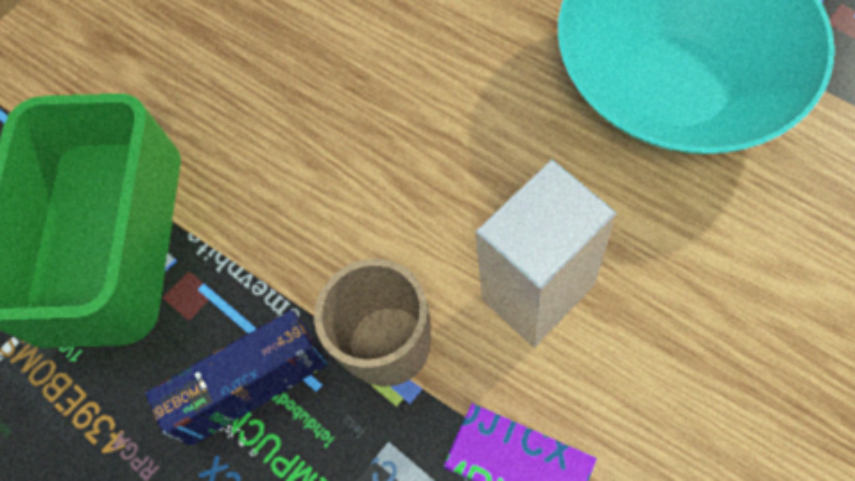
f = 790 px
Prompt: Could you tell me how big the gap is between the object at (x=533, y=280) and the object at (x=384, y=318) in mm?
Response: 23

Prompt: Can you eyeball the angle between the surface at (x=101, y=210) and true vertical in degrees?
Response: 90

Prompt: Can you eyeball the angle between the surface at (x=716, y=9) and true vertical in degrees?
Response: 47

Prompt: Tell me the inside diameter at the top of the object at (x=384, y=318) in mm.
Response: 36

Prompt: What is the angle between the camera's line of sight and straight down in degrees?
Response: 23

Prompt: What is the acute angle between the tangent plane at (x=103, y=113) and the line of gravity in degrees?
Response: 0

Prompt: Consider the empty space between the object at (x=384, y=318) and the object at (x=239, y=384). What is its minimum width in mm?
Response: 6

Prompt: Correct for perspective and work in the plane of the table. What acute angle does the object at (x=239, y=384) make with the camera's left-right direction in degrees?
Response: 30

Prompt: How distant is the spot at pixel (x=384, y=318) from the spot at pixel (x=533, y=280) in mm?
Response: 97

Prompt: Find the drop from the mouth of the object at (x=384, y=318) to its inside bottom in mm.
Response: 44

